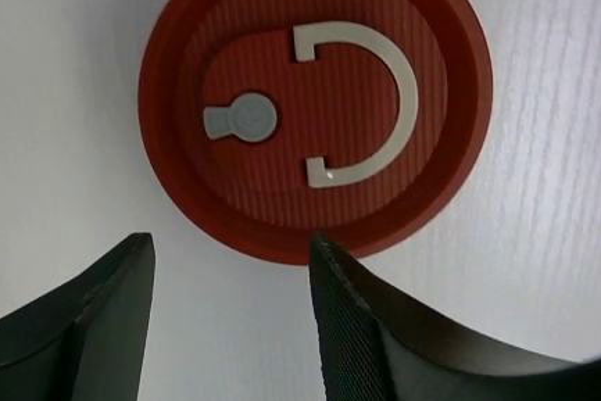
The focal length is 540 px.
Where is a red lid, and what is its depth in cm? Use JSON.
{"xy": [317, 74], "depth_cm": 17.4}
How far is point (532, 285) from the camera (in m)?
0.21
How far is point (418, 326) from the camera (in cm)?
8.2
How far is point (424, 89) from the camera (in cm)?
17.5
